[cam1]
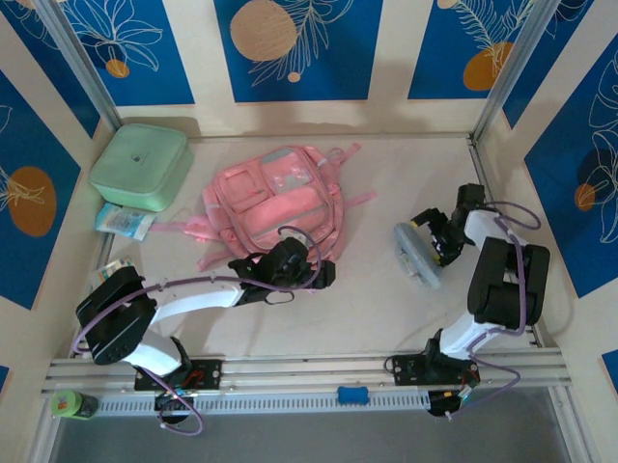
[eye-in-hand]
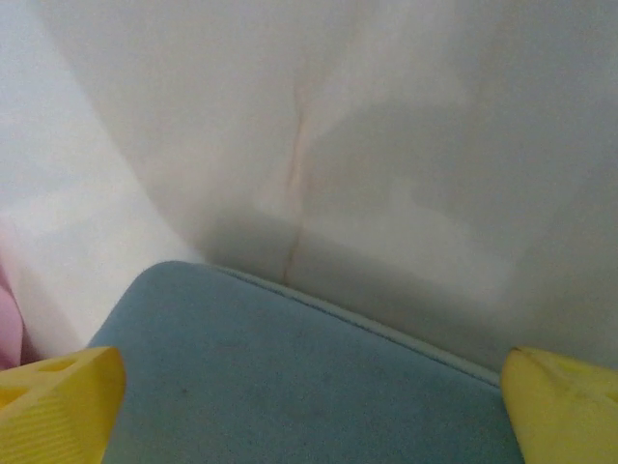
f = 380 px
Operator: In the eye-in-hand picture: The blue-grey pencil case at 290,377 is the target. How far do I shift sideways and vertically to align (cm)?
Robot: left by 0.5; down by 0.1
